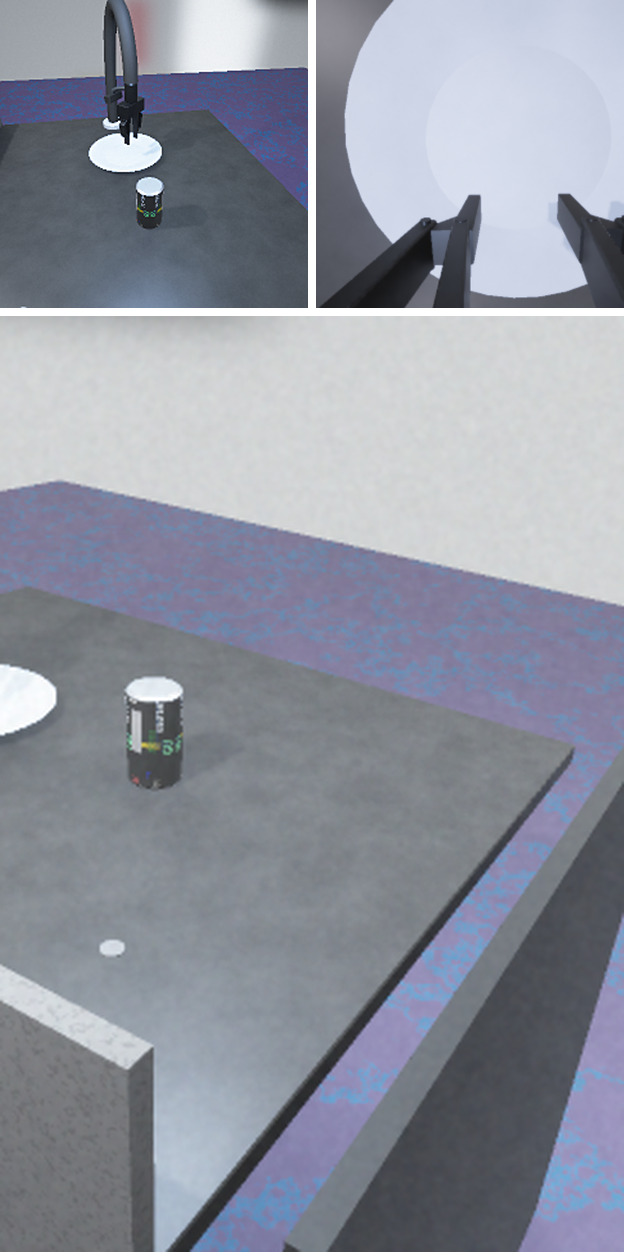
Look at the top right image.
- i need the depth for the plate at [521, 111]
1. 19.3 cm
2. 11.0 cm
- 1. 19.3 cm
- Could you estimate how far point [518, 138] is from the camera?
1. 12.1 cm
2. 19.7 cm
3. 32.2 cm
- 2. 19.7 cm
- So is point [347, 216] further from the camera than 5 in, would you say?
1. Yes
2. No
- 1. Yes
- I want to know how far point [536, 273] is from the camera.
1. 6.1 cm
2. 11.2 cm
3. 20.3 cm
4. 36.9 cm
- 3. 20.3 cm
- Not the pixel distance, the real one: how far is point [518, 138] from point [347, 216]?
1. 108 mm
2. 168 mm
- 2. 168 mm
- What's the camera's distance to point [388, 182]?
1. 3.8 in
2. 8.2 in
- 2. 8.2 in
